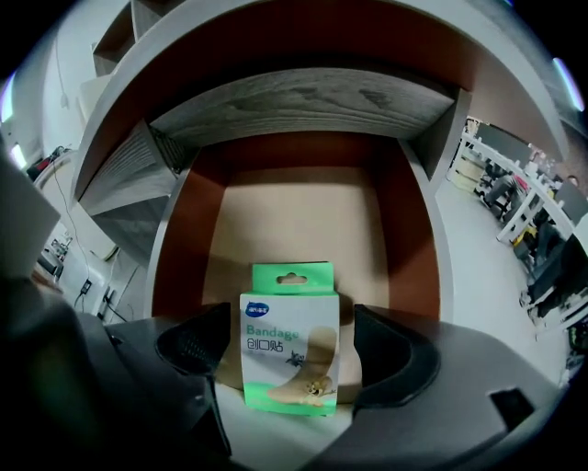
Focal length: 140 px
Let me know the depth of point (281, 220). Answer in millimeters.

134 millimeters

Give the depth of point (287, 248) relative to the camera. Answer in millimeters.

125 millimeters

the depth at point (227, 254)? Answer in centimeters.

13 centimeters

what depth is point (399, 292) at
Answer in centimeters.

9 centimeters

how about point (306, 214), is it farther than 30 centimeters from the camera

no

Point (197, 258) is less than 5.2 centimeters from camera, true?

no

